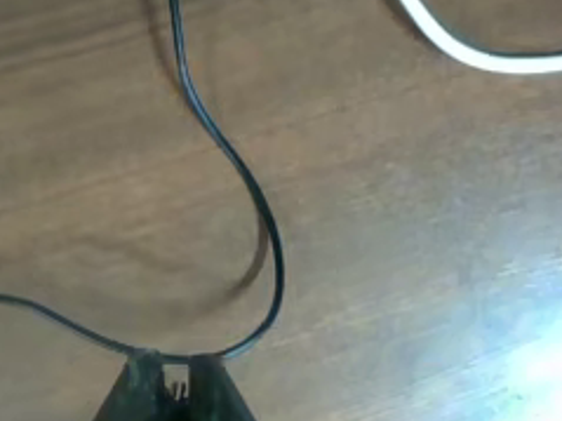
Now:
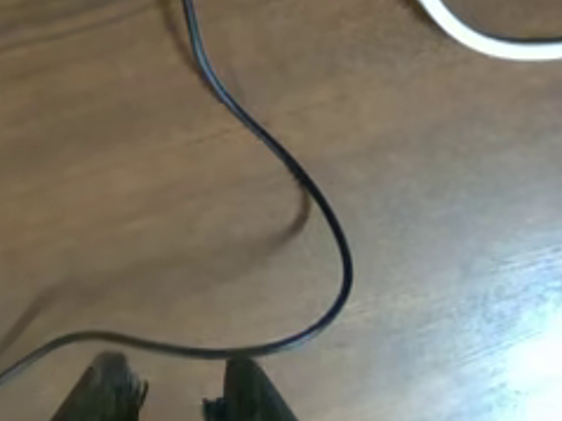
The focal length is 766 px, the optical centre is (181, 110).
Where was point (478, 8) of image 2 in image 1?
[470, 25]
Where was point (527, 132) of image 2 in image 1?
[521, 142]
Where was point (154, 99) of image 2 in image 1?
[163, 112]
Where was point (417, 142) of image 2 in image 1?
[414, 151]
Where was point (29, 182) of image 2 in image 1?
[45, 190]
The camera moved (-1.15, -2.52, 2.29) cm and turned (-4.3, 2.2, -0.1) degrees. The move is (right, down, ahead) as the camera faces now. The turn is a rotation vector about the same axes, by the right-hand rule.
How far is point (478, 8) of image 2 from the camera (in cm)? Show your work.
In image 1: (470, 25)
Lens distortion: small
Corrected for the turn = (470, 25) rotated by (4.3, -2.2, 0.1) degrees = (440, -32)
Shift in y = -32 - 8 = -40 px
Pixels from centre = -32 - 110 = -142 px
Depth = (focal length × move down - pixels from centre × move ahead) / shift = (766 × (-2.52) - (-142) × 2.29) / (-40) = (-1930.32 - (-325.18)) / (-40) = -1605.14 / (-40) = 40.1 cm
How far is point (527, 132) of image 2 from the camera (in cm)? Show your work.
In image 1: (521, 142)
Lens distortion: small
Corrected for the turn = (521, 142) rotated by (4.3, -2.2, 0.1) degrees = (486, 85)
Shift in y = 85 - 132 = -47 px
Pixels from centre = 85 - 110 = -25 px
Depth = (focal length × move down - pixels from centre × move ahead) / shift = (766 × (-2.52) - (-25) × 2.29) / (-47) = (-1930.32 - (-57.25)) / (-47) = -1873.07 / (-47) = 39.9 cm
